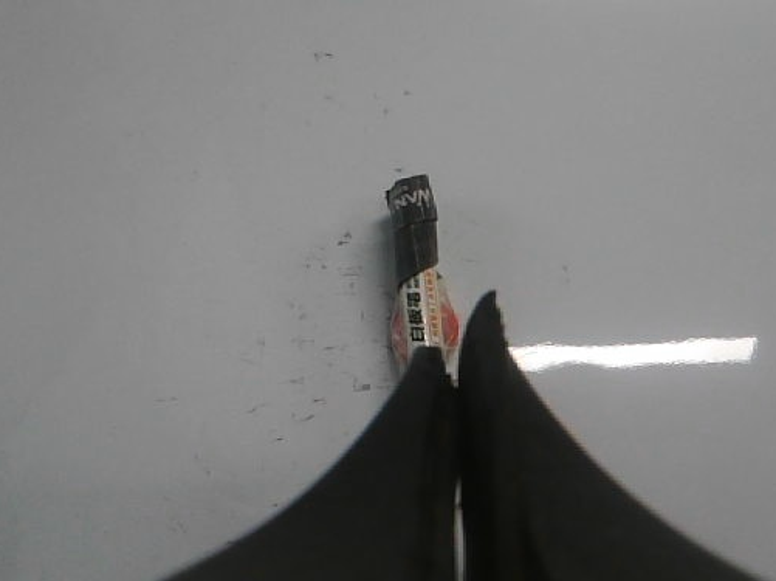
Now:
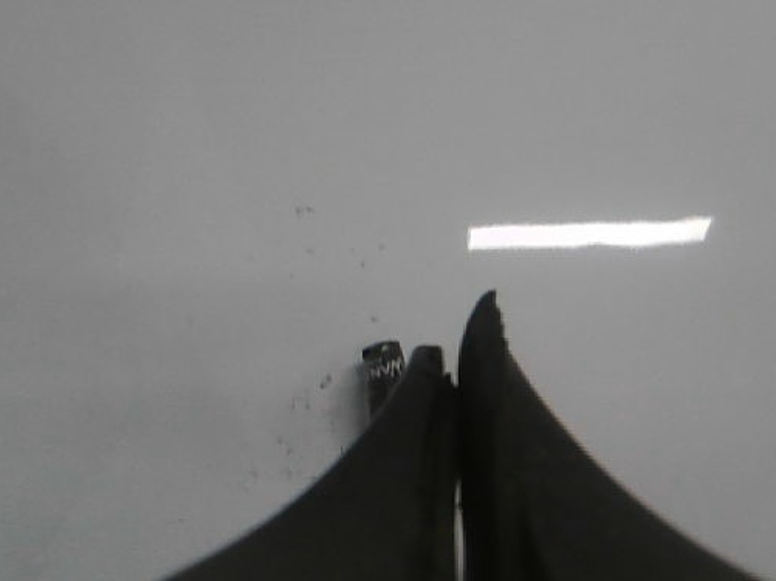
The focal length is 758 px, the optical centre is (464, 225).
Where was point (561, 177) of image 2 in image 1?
[604, 17]
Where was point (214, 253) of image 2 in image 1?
[223, 101]
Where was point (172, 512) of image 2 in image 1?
[163, 388]
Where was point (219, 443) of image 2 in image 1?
[221, 308]
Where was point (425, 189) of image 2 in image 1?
[454, 33]
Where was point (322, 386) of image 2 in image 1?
[341, 243]
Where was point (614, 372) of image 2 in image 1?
[679, 225]
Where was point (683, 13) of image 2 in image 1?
out of view
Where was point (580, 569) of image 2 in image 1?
on the gripper
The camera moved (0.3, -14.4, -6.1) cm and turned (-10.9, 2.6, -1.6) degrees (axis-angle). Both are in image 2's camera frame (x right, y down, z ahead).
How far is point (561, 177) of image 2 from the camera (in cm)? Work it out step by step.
In image 1: (604, 17)
Lens distortion: small
Without the rotation = (604, 17) rotated by (10.9, -2.6, 1.6) degrees = (586, -142)
Parallax in y = -142 - 177 = -319 px
Pixels from centre = -142 - 225 = -367 px
Depth = (focal length × move down - pixels from centre × move ahead) / parallax = (758 × (-14.4) - (-367) × (-6.1)) / (-319) = (-10915.2 - 2238.7) / (-319) = -13153.9 / (-319) = 41.2 cm
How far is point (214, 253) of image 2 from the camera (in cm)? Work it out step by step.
In image 1: (223, 101)
Lens distortion: small
Without the rotation = (223, 101) rotated by (10.9, -2.6, 1.6) degrees = (176, -65)
Parallax in y = -65 - 253 = -318 px
Pixels from centre = -65 - 225 = -290 px
Depth = (focal length × move down - pixels from centre × move ahead) / parallax = (758 × (-14.4) - (-290) × (-6.1)) / (-318) = (-10915.2 - 1769) / (-318) = -12684.2 / (-318) = 39.9 cm
